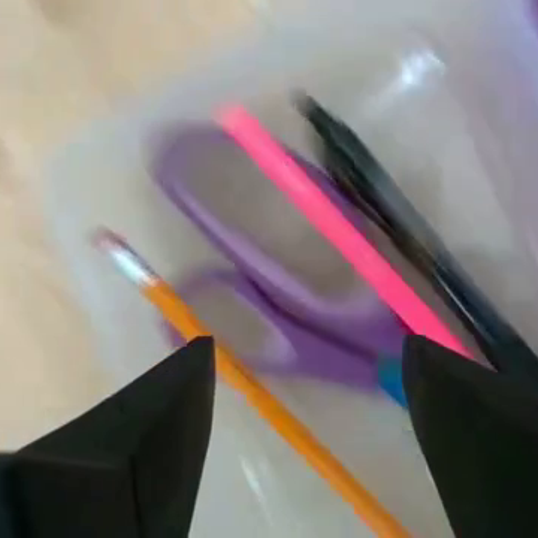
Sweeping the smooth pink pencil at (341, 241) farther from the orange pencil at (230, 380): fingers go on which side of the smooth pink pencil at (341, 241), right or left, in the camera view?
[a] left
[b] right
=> [a] left
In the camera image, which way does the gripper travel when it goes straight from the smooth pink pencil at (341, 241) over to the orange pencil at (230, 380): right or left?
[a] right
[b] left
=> [b] left
